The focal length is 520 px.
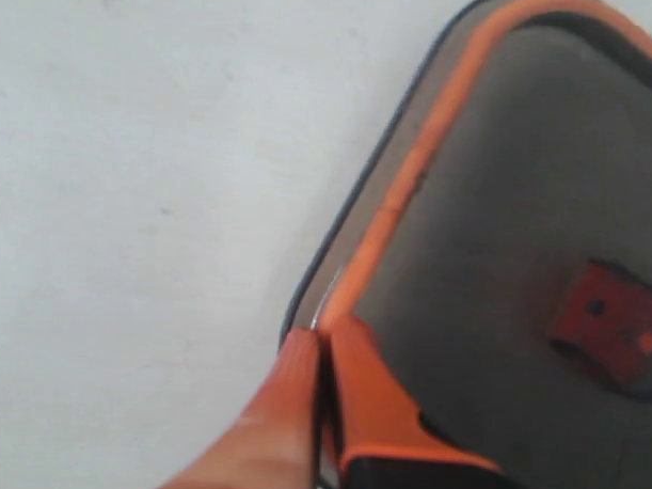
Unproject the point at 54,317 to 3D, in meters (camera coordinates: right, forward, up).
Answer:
(-0.075, 0.148, -0.020)

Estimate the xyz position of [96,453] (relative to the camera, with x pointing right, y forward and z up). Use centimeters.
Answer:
(-6.4, 15.0, -5.8)

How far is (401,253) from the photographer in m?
0.15

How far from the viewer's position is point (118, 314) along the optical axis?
15.1cm

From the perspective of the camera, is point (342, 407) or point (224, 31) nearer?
point (342, 407)

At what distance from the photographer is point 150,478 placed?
15.2 centimetres

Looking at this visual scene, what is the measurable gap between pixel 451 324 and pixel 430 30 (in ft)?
0.31

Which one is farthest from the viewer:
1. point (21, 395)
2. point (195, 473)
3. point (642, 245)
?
point (642, 245)

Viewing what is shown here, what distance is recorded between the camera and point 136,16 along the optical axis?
6.00 inches

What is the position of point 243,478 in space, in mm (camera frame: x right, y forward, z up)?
(-10, 65, -28)

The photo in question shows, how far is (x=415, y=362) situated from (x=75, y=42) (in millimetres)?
136

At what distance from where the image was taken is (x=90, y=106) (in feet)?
0.49

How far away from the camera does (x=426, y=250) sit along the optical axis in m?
0.16

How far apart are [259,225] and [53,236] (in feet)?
0.19

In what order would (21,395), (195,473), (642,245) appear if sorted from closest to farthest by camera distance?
(195,473)
(21,395)
(642,245)

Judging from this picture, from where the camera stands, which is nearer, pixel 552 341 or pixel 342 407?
pixel 342 407

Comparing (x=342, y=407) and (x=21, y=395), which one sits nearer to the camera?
(x=342, y=407)

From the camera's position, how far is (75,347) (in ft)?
0.49

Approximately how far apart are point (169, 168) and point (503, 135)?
103 mm

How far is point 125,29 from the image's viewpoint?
0.498 ft

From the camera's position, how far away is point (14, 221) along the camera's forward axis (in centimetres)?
14.7

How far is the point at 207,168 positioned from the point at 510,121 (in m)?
0.10

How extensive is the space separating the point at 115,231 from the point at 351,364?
88mm
